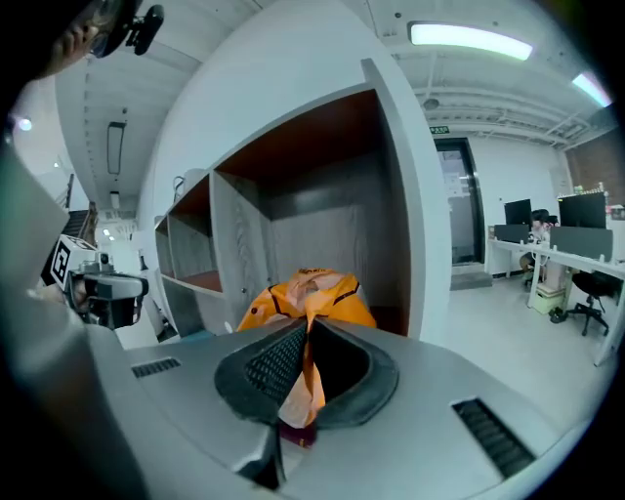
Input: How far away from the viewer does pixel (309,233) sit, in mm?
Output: Maybe 281 mm.
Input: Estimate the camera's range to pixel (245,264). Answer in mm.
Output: Around 251 mm.
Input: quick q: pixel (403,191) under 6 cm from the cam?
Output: No.
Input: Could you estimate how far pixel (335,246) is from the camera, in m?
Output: The camera is 0.261 m from pixel (335,246).
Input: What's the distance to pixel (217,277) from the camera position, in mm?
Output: Pixel (217,277) sits about 336 mm away.
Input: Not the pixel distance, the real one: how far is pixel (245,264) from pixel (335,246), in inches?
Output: My estimate is 6.5 in.
